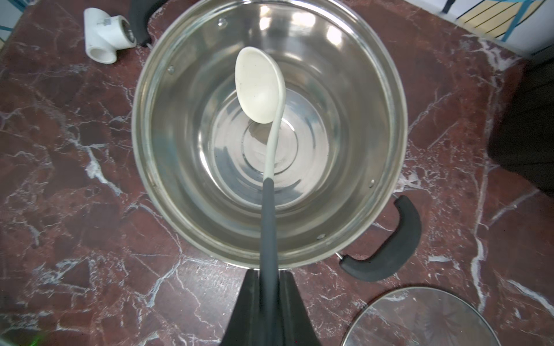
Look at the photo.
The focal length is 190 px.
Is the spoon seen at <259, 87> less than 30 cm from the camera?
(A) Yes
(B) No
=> A
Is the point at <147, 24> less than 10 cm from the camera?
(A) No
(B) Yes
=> A
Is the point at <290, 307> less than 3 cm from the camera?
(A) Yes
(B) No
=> B
